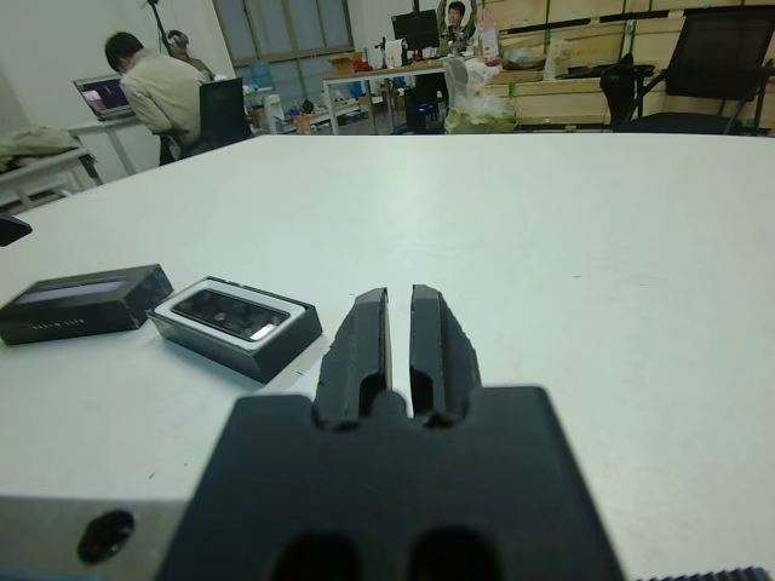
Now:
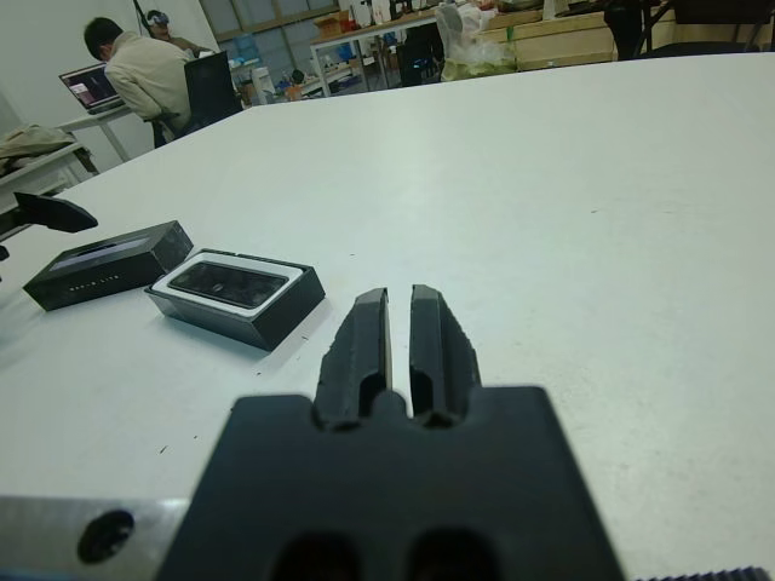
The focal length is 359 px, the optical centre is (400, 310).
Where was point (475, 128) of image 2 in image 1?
[473, 183]
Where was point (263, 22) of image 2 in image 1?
[280, 53]
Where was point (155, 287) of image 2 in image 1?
[157, 310]
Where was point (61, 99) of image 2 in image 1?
[72, 102]
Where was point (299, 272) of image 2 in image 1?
[301, 310]
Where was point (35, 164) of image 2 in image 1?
[38, 164]
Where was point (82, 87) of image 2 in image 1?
[95, 95]
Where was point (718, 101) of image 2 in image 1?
[696, 180]
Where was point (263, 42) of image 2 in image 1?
[278, 72]
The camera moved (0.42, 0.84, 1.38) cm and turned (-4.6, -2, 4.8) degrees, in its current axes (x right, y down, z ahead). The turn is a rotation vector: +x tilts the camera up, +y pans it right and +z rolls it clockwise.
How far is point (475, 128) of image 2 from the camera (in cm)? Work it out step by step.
Same point in image 1: (473, 183)
Lens distortion: small
Corrected for the turn = (473, 183) rotated by (4.6, 2, -4.8) degrees = (476, 142)
Disparity in y = 142 − 128 = 14 px
Pixels from centre = 142 − 310 = -168 px
Depth = (focal length × move down − pixels from centre × move ahead) / disparity = (359 × 0.84 − (-168) × 1.38) / 14 = (301.56 − (-231.84)) / 14 = 533.4 / 14 = 38.1 cm
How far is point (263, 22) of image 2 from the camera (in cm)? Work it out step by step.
Same point in image 1: (280, 53)
Lens distortion: small
Corrected for the turn = (280, 53) rotated by (4.6, 2, -4.8) degrees = (263, 22)
Disparity in x = 263 − 263 = 0 px, too small to triangulate
Estimated depth ≈ 389.3 cm
